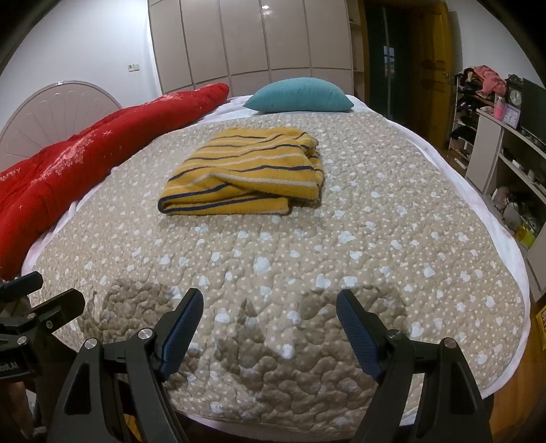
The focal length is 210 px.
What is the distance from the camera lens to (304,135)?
32.0 centimetres

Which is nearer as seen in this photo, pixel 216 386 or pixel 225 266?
pixel 216 386

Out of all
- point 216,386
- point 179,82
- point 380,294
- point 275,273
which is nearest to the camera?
point 216,386

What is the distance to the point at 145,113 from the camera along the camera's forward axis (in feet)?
1.989

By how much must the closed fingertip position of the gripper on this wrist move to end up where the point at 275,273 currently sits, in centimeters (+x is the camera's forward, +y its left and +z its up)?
(6.4, -0.4, -0.1)

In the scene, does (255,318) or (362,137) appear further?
(362,137)

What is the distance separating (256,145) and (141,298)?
0.257 m

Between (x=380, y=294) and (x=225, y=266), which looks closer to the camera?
(x=380, y=294)

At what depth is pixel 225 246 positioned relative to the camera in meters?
0.221

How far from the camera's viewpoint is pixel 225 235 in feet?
0.773

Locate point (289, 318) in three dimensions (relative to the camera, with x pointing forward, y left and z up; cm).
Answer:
(16.1, -1.6, -7.0)

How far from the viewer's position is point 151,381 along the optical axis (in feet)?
0.152

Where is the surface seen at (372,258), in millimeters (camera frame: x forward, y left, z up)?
(188, -101, -24)

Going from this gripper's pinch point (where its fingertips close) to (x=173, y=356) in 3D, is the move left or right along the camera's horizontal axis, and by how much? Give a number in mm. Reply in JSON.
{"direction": "left", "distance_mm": 40}

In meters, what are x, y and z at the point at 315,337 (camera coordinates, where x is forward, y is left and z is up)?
(0.148, -0.036, -0.082)

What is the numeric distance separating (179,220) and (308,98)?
0.702 metres

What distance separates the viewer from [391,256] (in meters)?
0.185

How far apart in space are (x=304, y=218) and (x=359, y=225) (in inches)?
2.57

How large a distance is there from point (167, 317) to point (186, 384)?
104 millimetres

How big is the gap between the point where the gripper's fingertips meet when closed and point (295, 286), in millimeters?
57

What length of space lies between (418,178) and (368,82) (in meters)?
2.731

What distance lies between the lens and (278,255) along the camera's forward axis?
0.208 metres

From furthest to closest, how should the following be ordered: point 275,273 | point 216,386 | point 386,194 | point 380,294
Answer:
point 386,194, point 275,273, point 380,294, point 216,386

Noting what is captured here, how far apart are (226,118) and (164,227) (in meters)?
0.743

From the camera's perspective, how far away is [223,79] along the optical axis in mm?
1737

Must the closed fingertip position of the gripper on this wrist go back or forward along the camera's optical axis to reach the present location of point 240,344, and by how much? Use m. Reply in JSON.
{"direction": "forward", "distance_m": 0.024}

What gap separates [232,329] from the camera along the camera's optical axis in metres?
0.160
